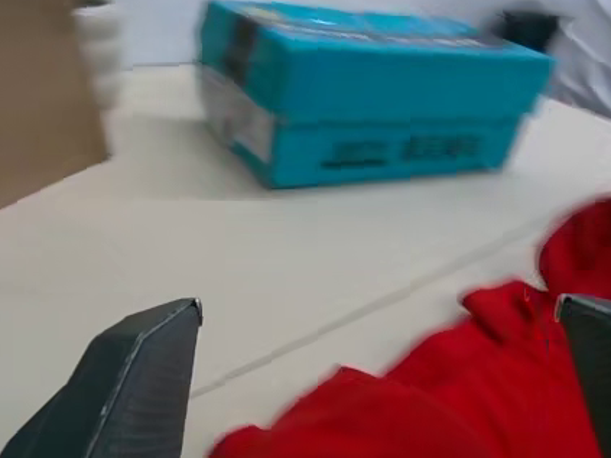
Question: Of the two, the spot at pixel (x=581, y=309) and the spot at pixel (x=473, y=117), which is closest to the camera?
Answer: spot at pixel (x=581, y=309)

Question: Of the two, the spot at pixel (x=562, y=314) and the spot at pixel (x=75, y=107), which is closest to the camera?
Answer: spot at pixel (x=562, y=314)

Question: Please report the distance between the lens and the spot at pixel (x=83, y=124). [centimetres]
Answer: 32.7

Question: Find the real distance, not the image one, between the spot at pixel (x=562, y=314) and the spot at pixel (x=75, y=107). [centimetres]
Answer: 28.7

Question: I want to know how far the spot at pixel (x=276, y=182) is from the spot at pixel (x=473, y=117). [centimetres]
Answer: 15.0

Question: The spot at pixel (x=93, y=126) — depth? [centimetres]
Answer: 33.7

